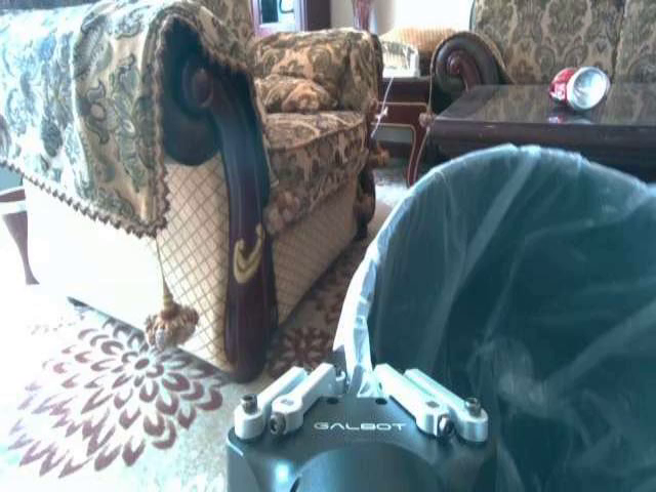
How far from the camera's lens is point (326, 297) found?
1.175m

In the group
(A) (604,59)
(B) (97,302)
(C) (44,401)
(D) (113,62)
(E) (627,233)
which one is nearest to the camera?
(E) (627,233)

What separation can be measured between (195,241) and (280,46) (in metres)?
0.878

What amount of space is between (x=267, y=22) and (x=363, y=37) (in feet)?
5.148

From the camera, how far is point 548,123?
0.515 m

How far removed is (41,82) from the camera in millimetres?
596

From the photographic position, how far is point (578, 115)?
21.52 inches

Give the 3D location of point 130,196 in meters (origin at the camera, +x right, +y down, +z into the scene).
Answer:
(-0.346, -0.064, 0.570)

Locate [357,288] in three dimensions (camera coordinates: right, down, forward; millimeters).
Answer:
(13, 17, 178)

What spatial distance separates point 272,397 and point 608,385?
0.243 m

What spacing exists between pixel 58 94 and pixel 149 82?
20.9cm

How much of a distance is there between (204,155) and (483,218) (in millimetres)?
581

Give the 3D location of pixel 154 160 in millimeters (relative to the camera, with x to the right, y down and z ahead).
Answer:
(-291, -106, 544)

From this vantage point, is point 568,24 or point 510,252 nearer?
point 510,252

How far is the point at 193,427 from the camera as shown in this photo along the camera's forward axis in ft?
2.553

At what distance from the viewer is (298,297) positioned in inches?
41.96

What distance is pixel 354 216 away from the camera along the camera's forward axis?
136.9 cm

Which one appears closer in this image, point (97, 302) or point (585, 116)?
point (585, 116)

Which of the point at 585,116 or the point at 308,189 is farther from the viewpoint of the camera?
the point at 308,189

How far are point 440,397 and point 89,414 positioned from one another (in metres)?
0.965

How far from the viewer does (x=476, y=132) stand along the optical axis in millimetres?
552

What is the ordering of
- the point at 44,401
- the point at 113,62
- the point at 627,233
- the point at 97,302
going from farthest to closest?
the point at 97,302 > the point at 44,401 > the point at 113,62 > the point at 627,233

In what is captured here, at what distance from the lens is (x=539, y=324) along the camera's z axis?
0.820 ft
